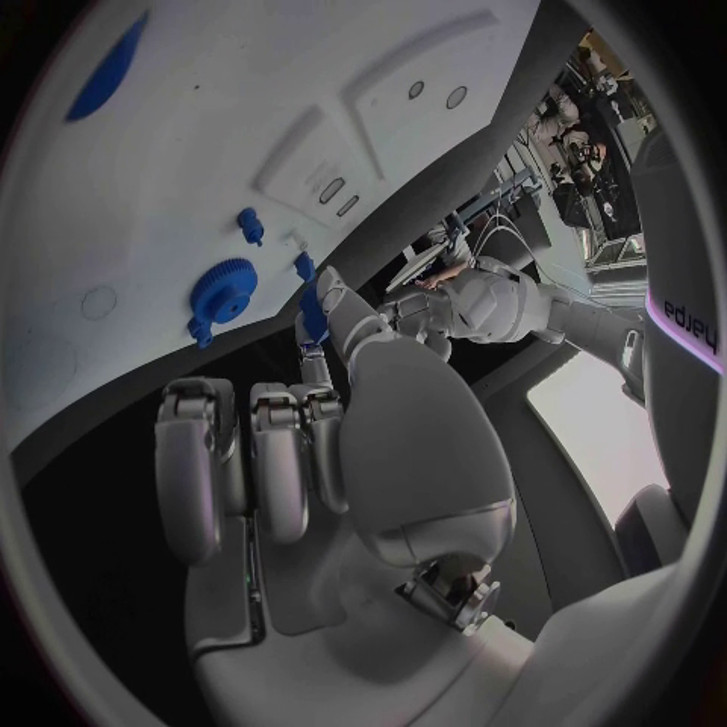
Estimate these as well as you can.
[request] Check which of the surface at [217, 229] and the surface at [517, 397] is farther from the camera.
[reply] surface at [517, 397]
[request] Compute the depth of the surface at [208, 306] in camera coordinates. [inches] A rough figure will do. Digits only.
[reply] 5
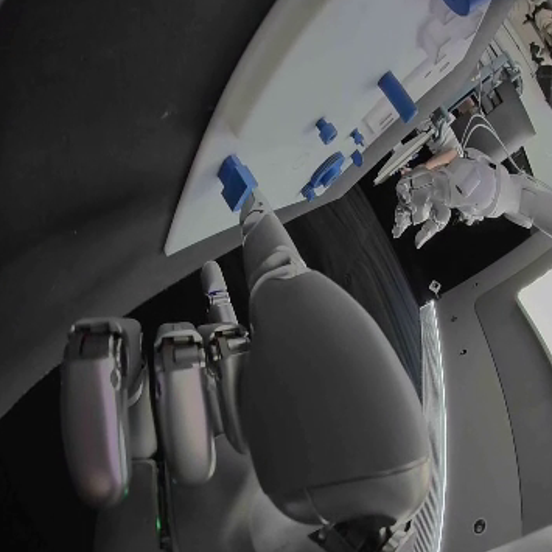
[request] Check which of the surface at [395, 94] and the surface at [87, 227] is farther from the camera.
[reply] surface at [395, 94]
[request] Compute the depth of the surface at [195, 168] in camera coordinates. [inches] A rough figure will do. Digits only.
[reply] 5
